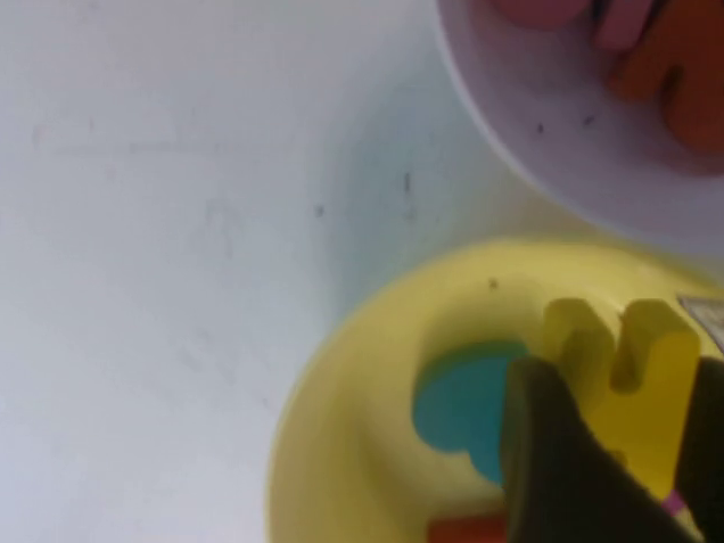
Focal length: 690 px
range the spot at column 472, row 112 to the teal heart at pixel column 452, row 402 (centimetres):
8.0
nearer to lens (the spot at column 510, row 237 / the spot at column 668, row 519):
spot at column 668, row 519
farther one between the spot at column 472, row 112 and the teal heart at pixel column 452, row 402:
teal heart at pixel column 452, row 402
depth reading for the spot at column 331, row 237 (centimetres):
19.2
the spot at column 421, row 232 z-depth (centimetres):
19.0
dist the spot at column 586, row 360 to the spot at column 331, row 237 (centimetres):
9.3
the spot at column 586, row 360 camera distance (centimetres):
11.5
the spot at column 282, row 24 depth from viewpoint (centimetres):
18.4
